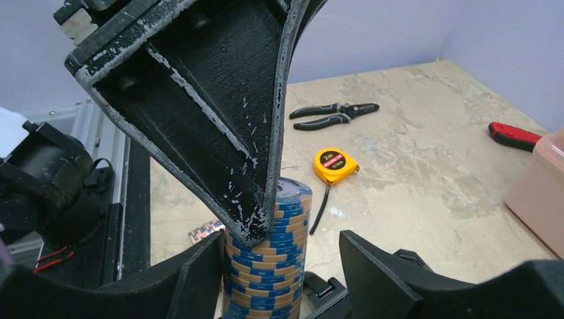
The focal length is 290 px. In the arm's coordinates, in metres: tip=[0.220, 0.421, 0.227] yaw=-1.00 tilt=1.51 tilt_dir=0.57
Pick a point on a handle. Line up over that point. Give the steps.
Handle: pixel (318, 124)
Spot straight below the gripper: (282, 234)
Error right in the image: about 0.067 m
Error up in the image: about 0.332 m
Image right, in the arm's axes = (cos(yaw), sin(yaw)) = (cos(-1.00), sin(-1.00)) = (0.540, -0.841)
Image up, in the arm's axes = (-sin(yaw), cos(yaw)) = (0.841, 0.540)
Move = error right * image right + error up * image up = 0.067 * (0.540, -0.841) + 0.332 * (0.841, 0.540) = (0.315, 0.123) m
New position = tip + move = (0.220, 0.421) + (0.315, 0.123) = (0.535, 0.544) m
Length of the move = sqrt(0.315^2 + 0.123^2) = 0.338 m
Lined up before the move (within 0.02 m)? 0.338 >= 0.02, so no
